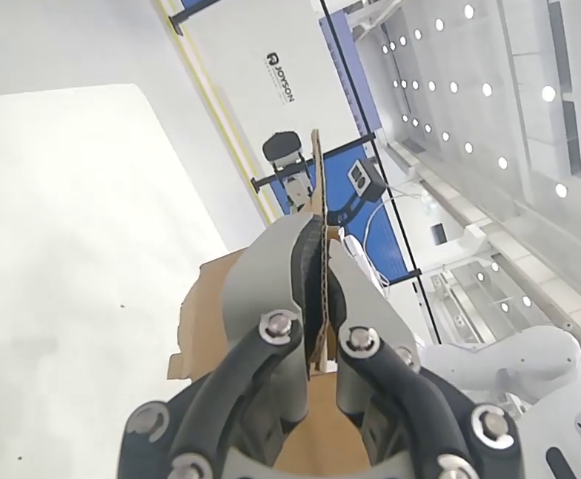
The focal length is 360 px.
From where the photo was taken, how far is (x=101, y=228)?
465 millimetres

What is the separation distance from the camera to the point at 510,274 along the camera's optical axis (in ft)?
19.151

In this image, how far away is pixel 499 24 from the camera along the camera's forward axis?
4.794 meters

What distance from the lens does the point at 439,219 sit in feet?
22.470

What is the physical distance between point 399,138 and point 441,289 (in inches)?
141.39

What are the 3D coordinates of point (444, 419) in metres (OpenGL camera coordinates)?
(0.030, -0.035, -0.065)

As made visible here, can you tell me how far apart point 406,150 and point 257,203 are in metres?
5.454

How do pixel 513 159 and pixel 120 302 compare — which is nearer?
pixel 120 302

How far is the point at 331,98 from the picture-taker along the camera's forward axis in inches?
114.83

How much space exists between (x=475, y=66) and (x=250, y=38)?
15.263 ft

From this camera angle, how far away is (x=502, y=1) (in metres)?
4.622

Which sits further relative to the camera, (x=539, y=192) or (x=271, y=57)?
(x=539, y=192)

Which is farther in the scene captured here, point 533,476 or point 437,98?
point 437,98

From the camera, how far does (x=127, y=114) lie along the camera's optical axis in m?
0.614

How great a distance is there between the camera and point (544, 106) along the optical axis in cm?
456.1

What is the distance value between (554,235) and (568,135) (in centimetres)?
159.9

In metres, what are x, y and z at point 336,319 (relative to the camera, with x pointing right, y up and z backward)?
(0.014, -0.024, -0.107)
